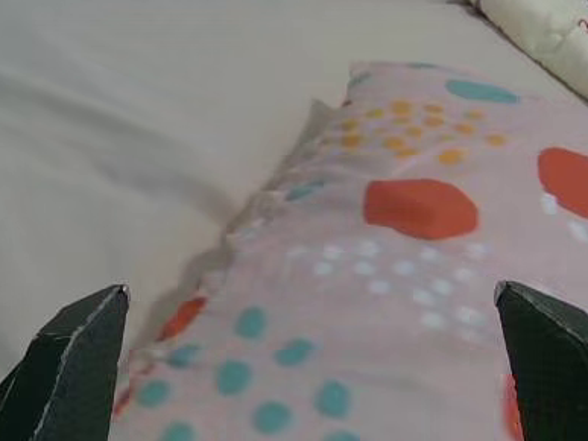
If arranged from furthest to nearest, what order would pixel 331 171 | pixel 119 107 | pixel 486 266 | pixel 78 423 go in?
1. pixel 119 107
2. pixel 331 171
3. pixel 486 266
4. pixel 78 423

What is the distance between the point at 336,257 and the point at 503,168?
0.117 meters

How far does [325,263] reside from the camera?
0.933ft

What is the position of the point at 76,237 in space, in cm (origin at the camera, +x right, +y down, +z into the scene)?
(-13.4, 1.1, 36.8)

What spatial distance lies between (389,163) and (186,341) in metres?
0.158

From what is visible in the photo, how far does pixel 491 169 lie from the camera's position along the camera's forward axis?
34.1 cm

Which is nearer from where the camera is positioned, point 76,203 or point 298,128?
point 76,203

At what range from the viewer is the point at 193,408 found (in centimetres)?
22.4

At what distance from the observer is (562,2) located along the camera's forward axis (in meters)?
0.924

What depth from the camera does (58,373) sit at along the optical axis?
77 mm

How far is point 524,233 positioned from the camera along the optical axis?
0.302m

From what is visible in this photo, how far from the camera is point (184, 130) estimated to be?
0.490m

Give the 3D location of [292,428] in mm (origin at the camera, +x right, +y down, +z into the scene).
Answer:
(-1, 72, 213)

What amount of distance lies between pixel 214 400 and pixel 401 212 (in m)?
0.140

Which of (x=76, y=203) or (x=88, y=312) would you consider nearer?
(x=88, y=312)

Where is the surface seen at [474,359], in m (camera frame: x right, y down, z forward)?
(0.069, 0.054, 0.243)

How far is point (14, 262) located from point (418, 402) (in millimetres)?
235

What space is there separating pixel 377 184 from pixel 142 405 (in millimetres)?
171

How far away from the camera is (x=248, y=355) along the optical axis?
0.245 meters

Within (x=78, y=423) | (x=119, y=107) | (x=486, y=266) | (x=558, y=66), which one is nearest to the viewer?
(x=78, y=423)

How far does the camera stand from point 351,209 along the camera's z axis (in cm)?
32.3

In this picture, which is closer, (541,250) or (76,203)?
(541,250)

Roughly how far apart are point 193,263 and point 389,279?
146 millimetres
